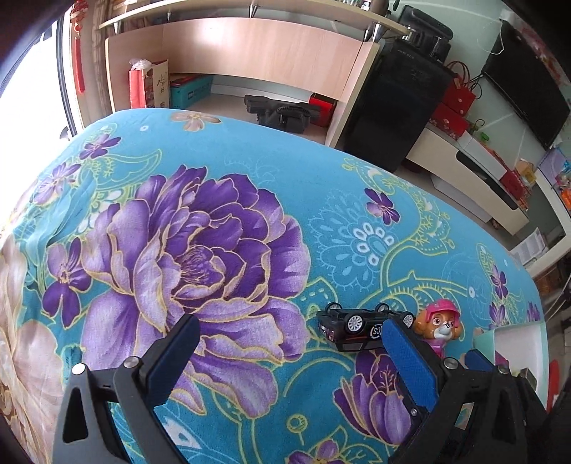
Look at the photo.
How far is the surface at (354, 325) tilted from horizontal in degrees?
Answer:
About 29°.
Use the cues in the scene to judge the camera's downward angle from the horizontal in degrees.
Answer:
About 54°.
